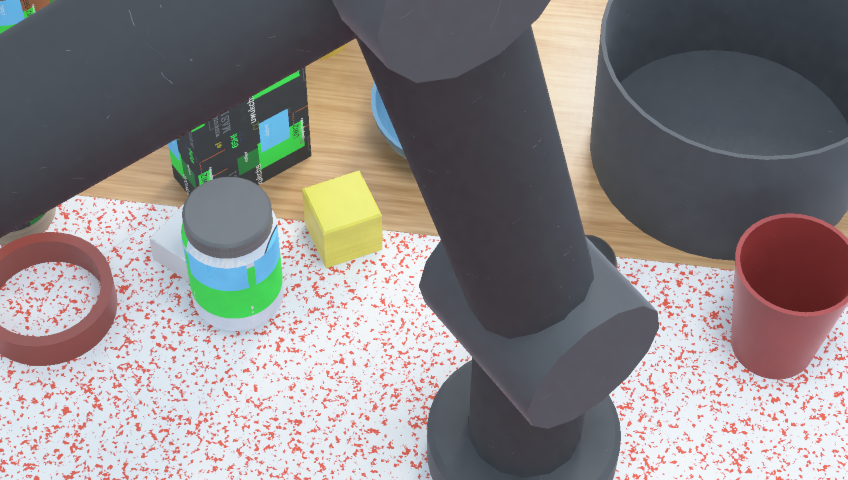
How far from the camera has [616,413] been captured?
42.17 inches

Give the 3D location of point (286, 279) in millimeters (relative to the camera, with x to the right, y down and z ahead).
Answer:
(-93, 27, 1167)

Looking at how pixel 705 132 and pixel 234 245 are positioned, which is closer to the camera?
pixel 234 245

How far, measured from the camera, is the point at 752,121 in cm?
124.7

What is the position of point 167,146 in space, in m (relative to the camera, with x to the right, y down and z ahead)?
(-0.184, -0.067, 1.233)

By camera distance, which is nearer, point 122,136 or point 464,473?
point 122,136

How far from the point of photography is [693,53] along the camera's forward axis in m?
1.285

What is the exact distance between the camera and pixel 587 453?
1051mm

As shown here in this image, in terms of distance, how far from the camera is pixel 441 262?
0.938 m

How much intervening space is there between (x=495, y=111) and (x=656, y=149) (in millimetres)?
424

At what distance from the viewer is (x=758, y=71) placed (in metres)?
1.275

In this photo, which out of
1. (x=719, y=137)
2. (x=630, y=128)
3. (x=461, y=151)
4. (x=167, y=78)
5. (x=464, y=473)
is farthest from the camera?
(x=719, y=137)

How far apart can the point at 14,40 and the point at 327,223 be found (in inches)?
19.42

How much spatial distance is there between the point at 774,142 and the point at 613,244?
15.0 cm

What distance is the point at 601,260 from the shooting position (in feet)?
3.057

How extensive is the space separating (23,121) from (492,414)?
41.9 cm

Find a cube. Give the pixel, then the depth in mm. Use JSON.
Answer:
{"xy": [342, 219], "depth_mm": 1145}

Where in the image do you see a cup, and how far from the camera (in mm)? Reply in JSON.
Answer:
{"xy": [789, 280], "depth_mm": 1127}

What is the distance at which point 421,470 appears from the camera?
108.2 cm
